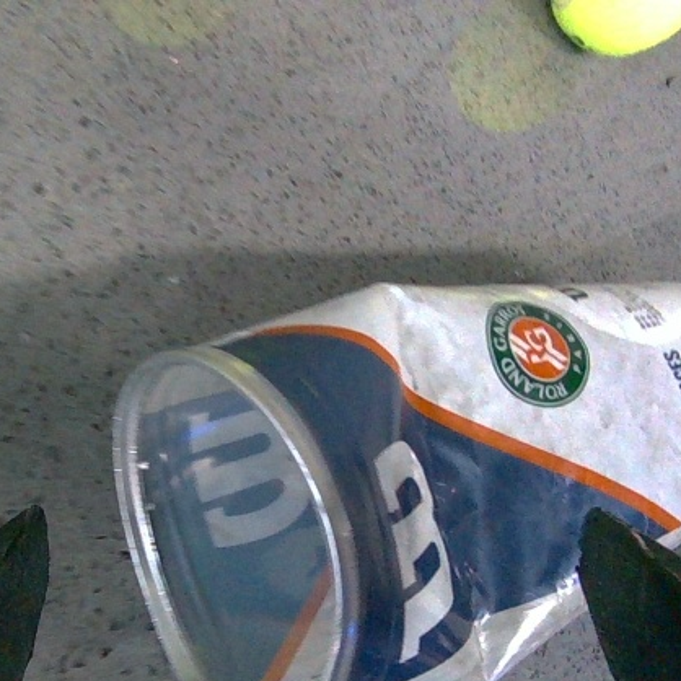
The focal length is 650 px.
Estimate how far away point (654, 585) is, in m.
0.084
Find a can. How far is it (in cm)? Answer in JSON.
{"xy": [359, 481], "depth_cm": 10.9}
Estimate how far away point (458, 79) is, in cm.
26.1
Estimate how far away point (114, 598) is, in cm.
14.6
